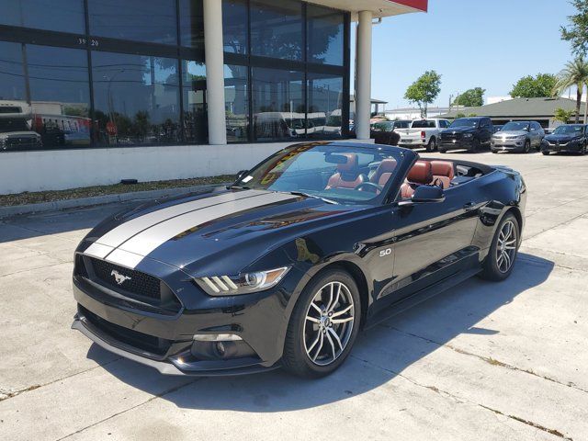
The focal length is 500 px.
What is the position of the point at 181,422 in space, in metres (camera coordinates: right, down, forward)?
(-0.62, 1.11, 2.77)

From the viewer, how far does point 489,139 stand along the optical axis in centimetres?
2711

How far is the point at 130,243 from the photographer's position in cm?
321

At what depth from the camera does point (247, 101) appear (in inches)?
569

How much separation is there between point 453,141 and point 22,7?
20.6m

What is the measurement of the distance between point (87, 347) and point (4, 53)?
8786 millimetres

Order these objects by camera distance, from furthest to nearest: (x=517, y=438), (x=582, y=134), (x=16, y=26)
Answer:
1. (x=582, y=134)
2. (x=16, y=26)
3. (x=517, y=438)

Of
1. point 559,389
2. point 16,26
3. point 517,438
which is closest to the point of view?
point 517,438

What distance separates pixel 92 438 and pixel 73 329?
1.16 m

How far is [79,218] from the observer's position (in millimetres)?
8500

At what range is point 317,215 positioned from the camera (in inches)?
138

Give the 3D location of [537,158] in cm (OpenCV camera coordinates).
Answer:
(1096, -280, 2267)

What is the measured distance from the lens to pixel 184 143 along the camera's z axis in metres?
13.1

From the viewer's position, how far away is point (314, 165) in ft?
14.8

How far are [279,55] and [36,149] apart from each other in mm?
7592

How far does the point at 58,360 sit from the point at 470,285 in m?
3.90

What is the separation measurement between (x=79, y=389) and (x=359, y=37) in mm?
16456

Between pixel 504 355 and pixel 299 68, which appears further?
pixel 299 68

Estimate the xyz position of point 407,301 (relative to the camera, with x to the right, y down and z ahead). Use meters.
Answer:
(0.90, 0.64, 3.98)

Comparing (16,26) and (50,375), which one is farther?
(16,26)

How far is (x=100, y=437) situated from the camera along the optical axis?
8.65ft

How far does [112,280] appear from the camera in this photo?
3.17 meters
